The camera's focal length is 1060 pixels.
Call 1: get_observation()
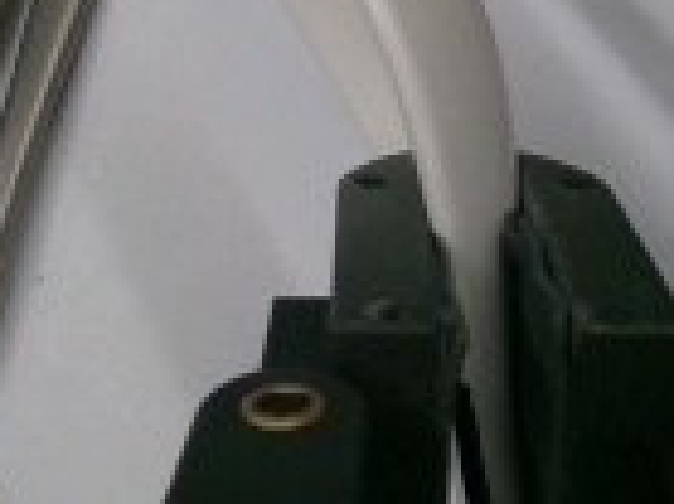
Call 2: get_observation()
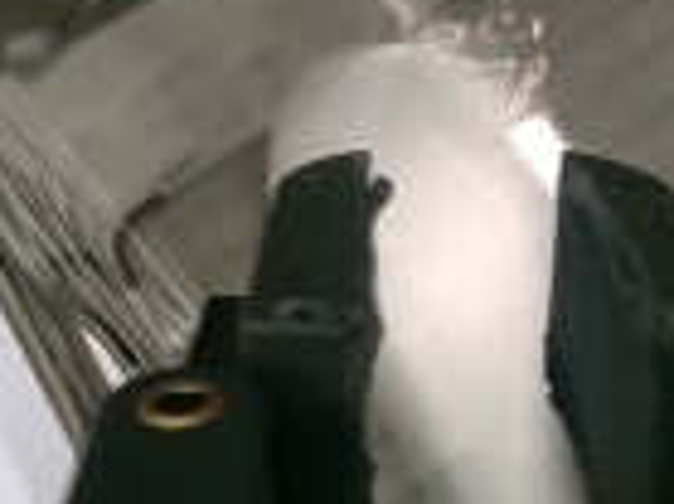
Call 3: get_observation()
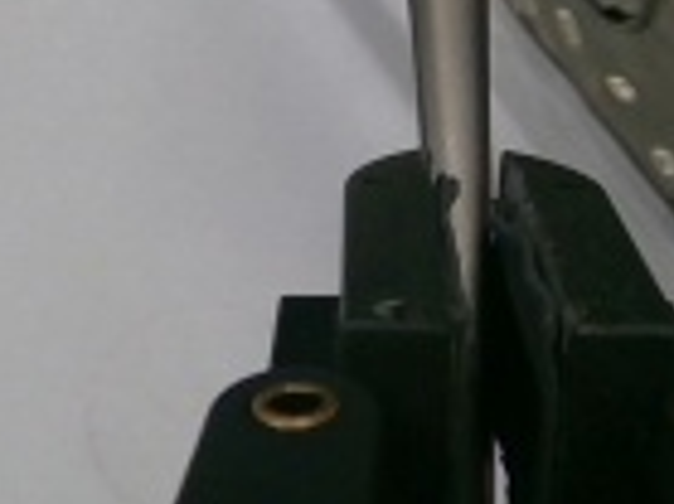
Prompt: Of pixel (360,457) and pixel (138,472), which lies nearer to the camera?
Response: pixel (360,457)

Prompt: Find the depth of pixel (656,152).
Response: 19.3cm

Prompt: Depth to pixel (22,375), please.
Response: 19.4cm

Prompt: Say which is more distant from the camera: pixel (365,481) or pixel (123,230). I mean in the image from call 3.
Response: pixel (123,230)

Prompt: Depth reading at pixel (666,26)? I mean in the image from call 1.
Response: 17.7cm

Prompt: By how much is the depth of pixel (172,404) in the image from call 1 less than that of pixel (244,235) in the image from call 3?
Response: 3.9cm

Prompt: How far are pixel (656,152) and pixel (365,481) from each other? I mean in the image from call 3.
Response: 14.5cm

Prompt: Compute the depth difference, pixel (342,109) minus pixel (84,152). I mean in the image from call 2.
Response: 2.5cm

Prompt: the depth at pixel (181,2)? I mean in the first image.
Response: 19.3cm

